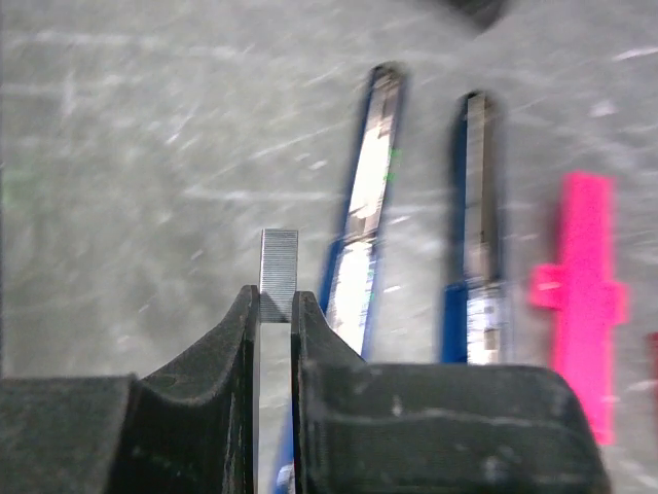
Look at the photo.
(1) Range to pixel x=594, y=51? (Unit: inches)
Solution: 14.7
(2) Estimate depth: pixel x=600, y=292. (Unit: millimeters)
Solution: 259
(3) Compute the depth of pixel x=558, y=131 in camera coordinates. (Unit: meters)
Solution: 0.334
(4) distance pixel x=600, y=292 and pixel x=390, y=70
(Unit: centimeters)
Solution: 19.5
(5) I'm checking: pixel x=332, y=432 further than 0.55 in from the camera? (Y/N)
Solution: Y
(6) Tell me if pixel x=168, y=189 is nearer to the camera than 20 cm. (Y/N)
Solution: N
